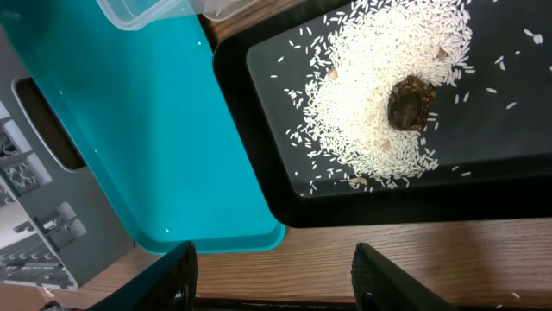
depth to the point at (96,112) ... 395 millimeters
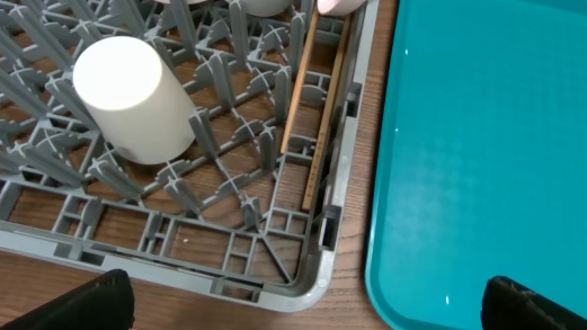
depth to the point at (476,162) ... 360 millimeters
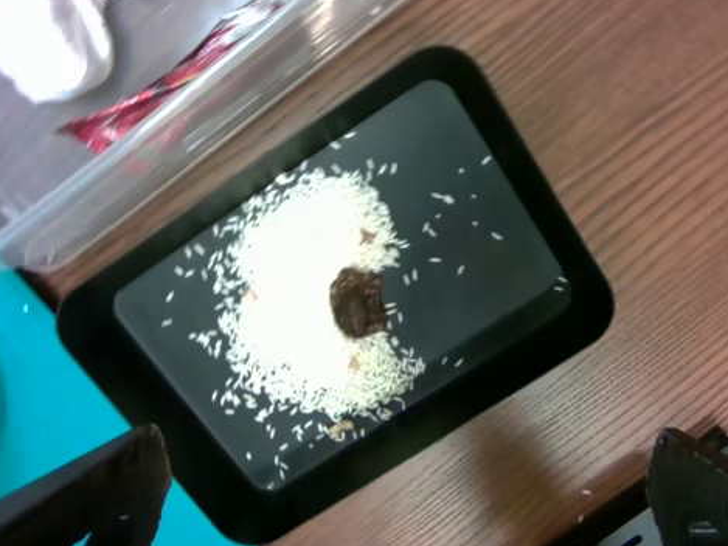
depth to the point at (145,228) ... 317 millimeters
